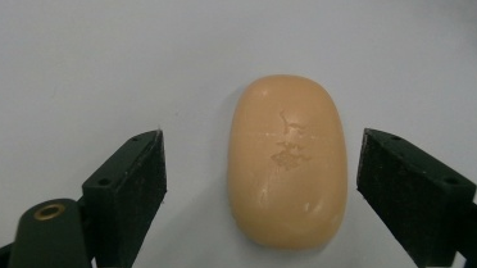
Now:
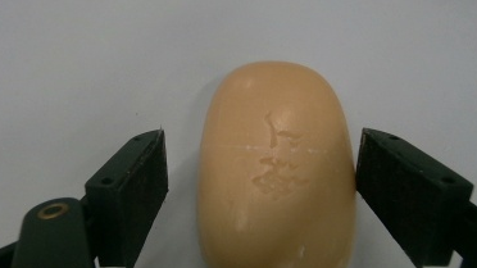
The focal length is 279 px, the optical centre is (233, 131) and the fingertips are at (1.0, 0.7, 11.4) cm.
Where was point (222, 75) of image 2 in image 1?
[244, 85]
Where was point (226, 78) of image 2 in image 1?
[248, 87]
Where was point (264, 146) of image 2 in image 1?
[279, 134]
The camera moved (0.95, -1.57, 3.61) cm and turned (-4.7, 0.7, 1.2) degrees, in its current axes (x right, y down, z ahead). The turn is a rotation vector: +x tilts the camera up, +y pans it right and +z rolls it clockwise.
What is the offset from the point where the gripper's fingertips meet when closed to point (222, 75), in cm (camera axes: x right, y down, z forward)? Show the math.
Match in image 1: (244, 85)
Lens distortion: small
Without the rotation = (244, 85) rotated by (4.7, -0.7, -1.2) degrees = (240, 61)
Parallax in x = 240 - 222 = 18 px
Pixels from centre = 240 - 233 = 7 px
Depth = (focal length * move right - pixels from centre * move ahead) / parallax = (279 * 0.95 - 7 * 3.61) / 18 = (265.05 - 25.27) / 18 = 239.78 / 18 = 13.3 cm
Right of the camera = (x - centre x) * depth / focal length = (222 - 233) * 13.3 / 279 = -0.5 cm
Down from the camera = (y - centre y) * depth / focal length = (75 - 131) * 13.3 / 279 = -2.7 cm
Offset = (right, down, depth) - fingertips = (-0.5, -2.7, 13.3) - (1.0, 0.7, 11.4) = (-1.5, -3.4, 1.9) cm
Between the fingers? no
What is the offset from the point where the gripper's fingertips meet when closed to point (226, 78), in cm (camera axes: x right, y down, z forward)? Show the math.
Match in image 1: (248, 87)
Lens distortion: small
Without the rotation = (248, 87) rotated by (4.7, -0.7, -1.2) degrees = (244, 63)
Parallax in x = 244 - 226 = 18 px
Pixels from centre = 244 - 233 = 11 px
Depth = (focal length * move right - pixels from centre * move ahead) / parallax = (279 * 0.95 - 11 * 3.61) / 18 = (265.05 - 39.71) / 18 = 225.34 / 18 = 12.5 cm
Right of the camera = (x - centre x) * depth / focal length = (226 - 233) * 12.5 / 279 = -0.3 cm
Down from the camera = (y - centre y) * depth / focal length = (78 - 131) * 12.5 / 279 = -2.4 cm
Offset = (right, down, depth) - fingertips = (-0.3, -2.4, 12.5) - (1.0, 0.7, 11.4) = (-1.3, -3.1, 1.1) cm
Between the fingers? no
